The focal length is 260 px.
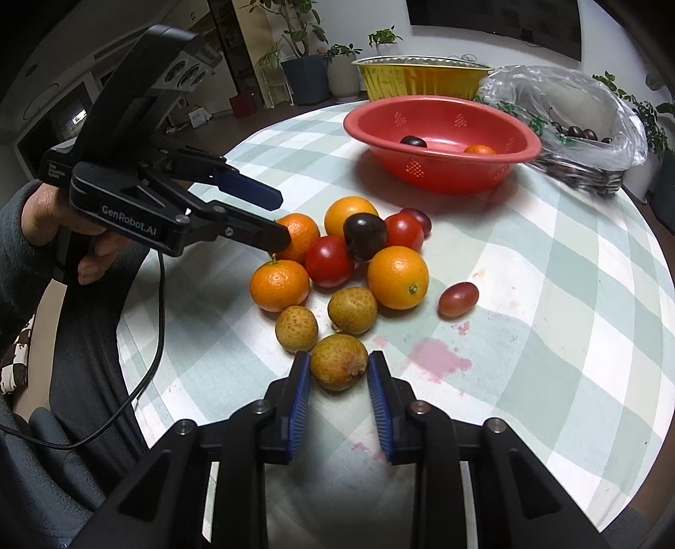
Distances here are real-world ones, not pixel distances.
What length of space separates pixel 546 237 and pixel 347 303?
18.0 centimetres

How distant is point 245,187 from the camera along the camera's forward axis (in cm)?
18.1

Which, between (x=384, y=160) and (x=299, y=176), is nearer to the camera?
(x=384, y=160)

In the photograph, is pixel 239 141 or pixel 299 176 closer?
pixel 299 176

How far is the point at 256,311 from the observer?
17.0 cm

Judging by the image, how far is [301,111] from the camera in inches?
77.24

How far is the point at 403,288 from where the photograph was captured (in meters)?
0.130

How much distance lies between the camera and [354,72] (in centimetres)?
160.7

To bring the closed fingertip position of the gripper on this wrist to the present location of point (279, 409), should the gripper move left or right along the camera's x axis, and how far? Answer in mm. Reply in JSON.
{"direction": "left", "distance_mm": 20}

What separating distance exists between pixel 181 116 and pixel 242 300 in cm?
526.1

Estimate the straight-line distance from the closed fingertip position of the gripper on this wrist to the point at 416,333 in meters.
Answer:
0.047

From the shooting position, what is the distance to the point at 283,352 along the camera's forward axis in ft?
0.491

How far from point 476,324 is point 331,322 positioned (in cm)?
8.8

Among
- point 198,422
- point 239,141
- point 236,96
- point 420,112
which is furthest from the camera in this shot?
point 236,96

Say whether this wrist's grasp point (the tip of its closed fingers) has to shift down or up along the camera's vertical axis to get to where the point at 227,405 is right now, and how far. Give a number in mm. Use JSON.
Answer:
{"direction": "down", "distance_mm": 30}

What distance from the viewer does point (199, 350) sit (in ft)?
0.523

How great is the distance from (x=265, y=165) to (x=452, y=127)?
9.71 inches

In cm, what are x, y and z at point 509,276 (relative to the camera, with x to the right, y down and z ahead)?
(11.6, -1.1, 14.8)

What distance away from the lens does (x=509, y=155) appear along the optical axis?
0.138 metres

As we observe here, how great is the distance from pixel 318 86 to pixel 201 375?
259.5 centimetres

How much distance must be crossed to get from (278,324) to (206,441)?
0.261 ft

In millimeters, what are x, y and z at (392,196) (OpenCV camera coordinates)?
(48, -86, 216)

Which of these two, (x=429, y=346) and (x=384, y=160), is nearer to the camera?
(x=429, y=346)

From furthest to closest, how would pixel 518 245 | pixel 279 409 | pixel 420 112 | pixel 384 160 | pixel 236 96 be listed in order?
pixel 236 96, pixel 420 112, pixel 384 160, pixel 518 245, pixel 279 409

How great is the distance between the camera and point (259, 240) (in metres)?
0.145

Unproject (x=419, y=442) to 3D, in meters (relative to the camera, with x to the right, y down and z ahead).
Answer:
(0.024, 0.045, 0.065)

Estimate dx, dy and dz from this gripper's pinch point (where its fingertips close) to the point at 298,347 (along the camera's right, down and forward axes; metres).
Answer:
(-0.022, -0.007, 0.005)
